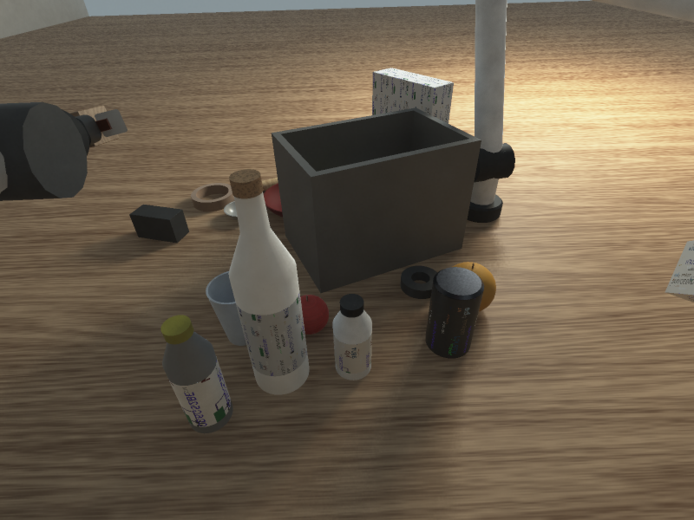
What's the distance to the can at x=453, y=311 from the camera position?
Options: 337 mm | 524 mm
524 mm
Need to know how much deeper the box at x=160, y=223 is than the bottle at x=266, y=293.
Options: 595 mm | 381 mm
381 mm
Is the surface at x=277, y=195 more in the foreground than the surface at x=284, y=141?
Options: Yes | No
No
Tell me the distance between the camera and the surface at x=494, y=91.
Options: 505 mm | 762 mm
762 mm
